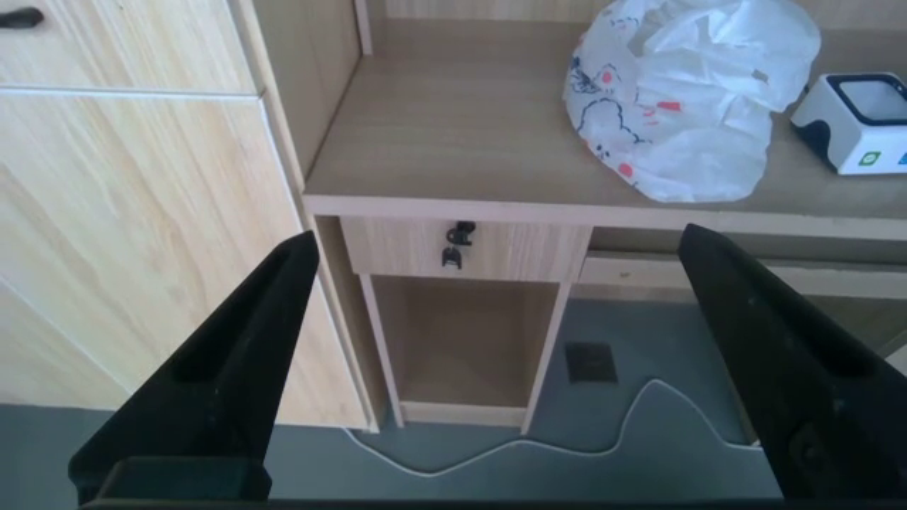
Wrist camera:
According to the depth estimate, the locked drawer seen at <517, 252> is 0.538 m from the camera.
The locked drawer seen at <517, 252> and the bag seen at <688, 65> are 0.245 m apart.
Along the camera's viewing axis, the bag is 0.395 m out.
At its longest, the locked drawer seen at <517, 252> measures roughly 0.270 m.
